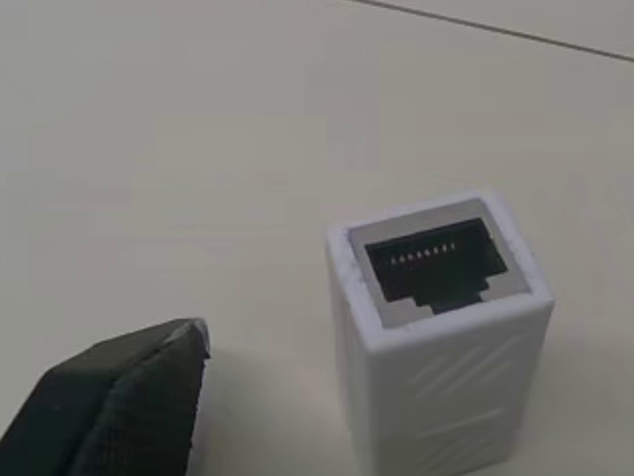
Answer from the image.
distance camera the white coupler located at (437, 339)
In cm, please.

8.1

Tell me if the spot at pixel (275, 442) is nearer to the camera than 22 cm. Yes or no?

Yes

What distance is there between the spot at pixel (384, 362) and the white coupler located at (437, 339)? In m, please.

0.006

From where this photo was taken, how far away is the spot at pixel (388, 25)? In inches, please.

6.3

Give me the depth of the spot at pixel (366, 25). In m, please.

0.161

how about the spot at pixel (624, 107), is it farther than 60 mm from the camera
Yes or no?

Yes

